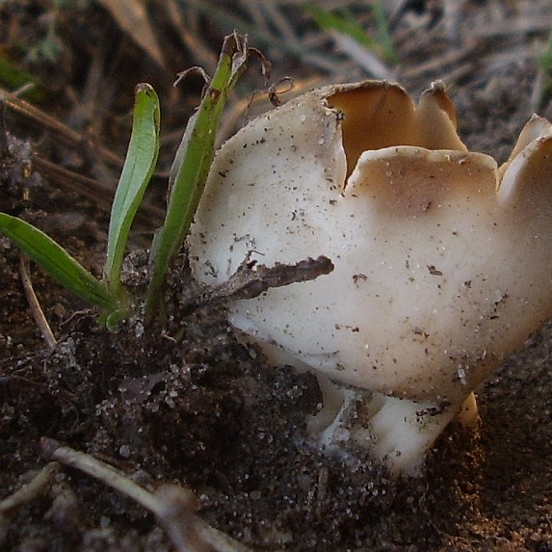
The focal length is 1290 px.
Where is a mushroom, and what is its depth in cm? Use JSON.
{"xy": [390, 254], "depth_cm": 12.5}
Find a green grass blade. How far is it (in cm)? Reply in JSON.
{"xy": [194, 166], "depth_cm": 13.1}
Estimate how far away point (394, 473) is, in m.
0.139
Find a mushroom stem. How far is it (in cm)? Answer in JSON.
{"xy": [382, 424], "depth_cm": 14.0}
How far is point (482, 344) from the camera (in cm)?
12.7
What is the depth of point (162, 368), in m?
0.138
